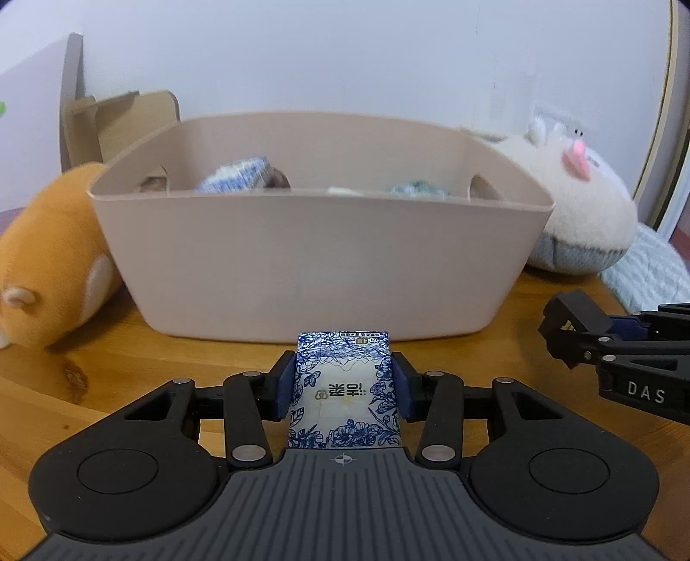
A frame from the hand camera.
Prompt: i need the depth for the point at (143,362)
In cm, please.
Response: About 18.8 centimeters

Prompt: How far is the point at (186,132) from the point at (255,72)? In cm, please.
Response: About 20.5 centimeters

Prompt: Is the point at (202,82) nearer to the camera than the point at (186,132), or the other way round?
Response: The point at (186,132)

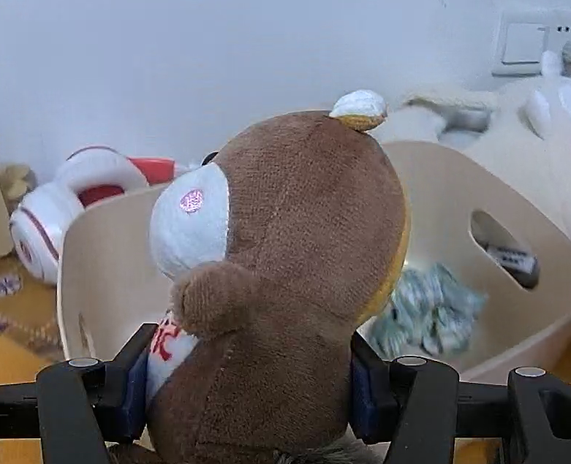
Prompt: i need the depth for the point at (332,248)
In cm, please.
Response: About 11.0 centimeters

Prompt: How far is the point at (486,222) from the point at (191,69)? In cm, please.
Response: About 29.5 centimeters

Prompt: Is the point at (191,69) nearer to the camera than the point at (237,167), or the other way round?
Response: The point at (237,167)

